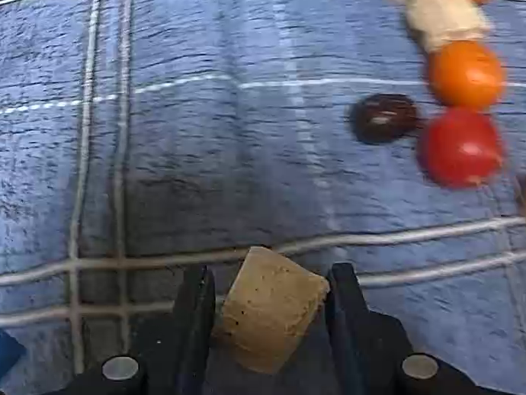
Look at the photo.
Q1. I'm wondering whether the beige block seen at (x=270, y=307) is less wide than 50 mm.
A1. yes

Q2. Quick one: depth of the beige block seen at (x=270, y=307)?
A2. about 10.1 cm

